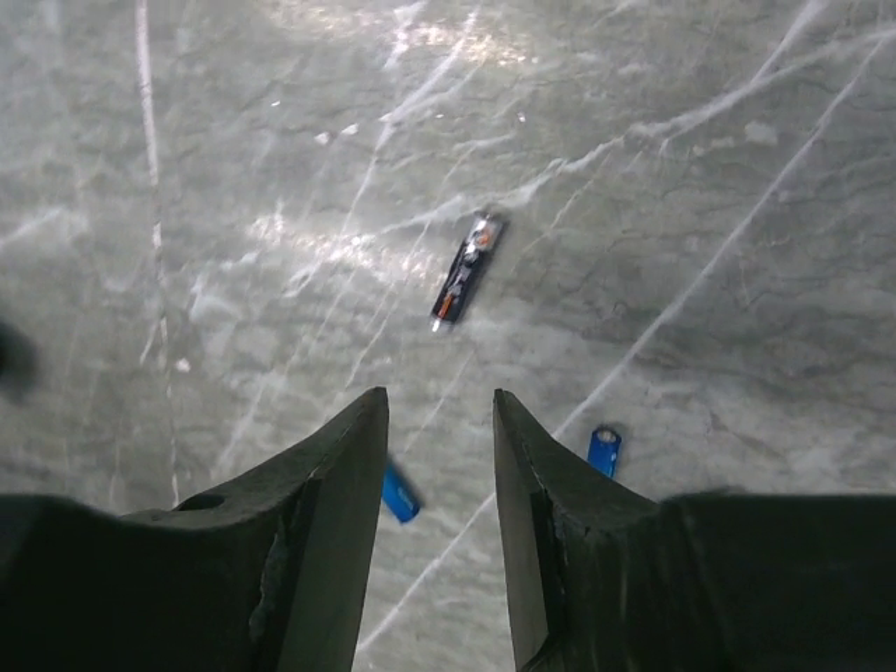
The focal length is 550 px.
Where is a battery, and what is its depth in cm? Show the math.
Location: (478, 248)
Edges: (440, 326), (493, 214)
Span in the image = sqrt((493 - 440)^2 + (326 - 214)^2) = 124 px
Physical span: about 4.2 cm
Distance = focal length * physical span / span in the image = 550 * 4.2 / 124 = 18.6 cm
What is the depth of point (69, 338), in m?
0.25
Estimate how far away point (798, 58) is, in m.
0.14
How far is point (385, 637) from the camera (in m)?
0.27
